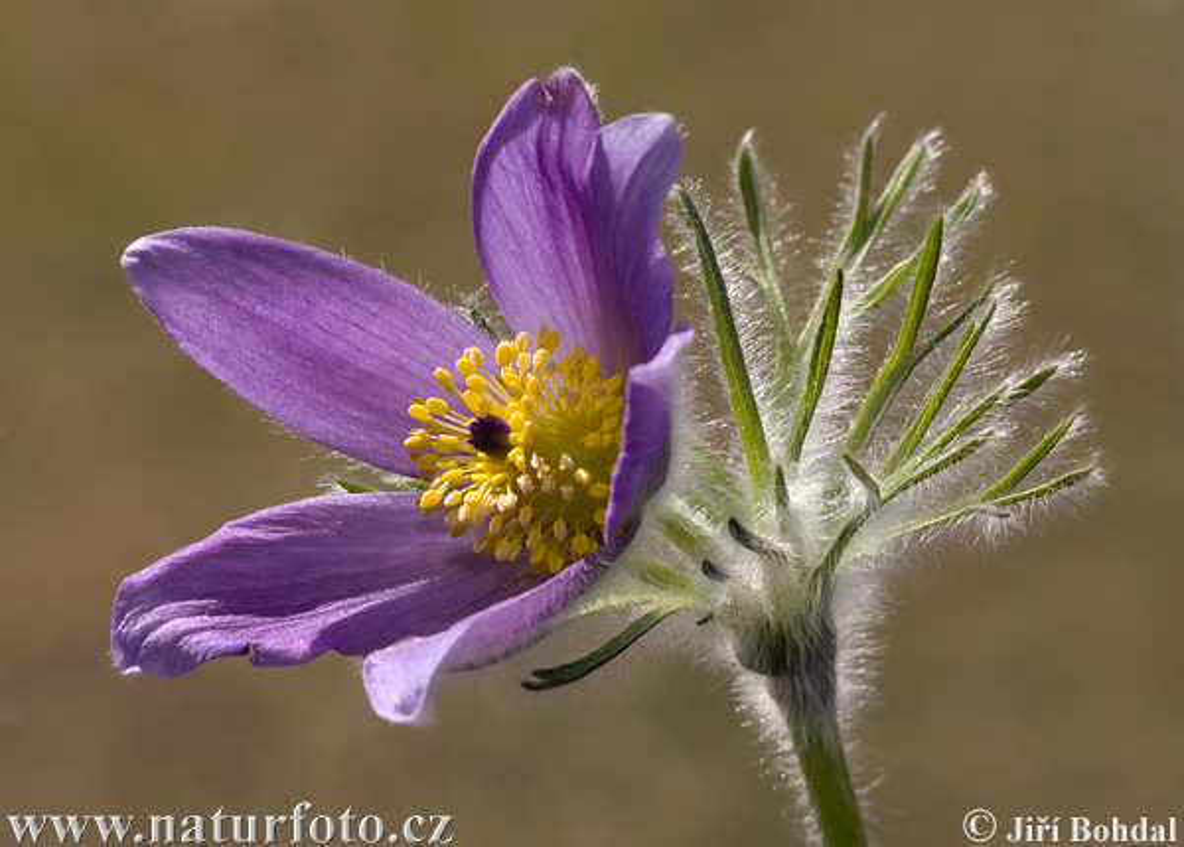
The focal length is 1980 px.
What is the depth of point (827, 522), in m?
0.146
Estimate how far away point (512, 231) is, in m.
0.151
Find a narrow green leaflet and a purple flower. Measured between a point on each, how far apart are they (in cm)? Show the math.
Narrow green leaflet: at (731, 346), depth ≈ 13.9 cm
Purple flower: at (431, 415), depth ≈ 15.6 cm
Offset in the image plane ≈ 2.3 cm
Depth offset = 15.6 - 13.9 = 1.7 cm
Total distance = sqrt(offset in the image plane^2 + depth offset^2) = sqrt(2.3^2 + 1.7^2) = 2.9 cm
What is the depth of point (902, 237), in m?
0.161
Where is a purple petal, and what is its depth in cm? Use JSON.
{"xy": [304, 585], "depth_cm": 15.1}
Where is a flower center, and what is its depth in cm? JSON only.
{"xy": [521, 449], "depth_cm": 15.1}
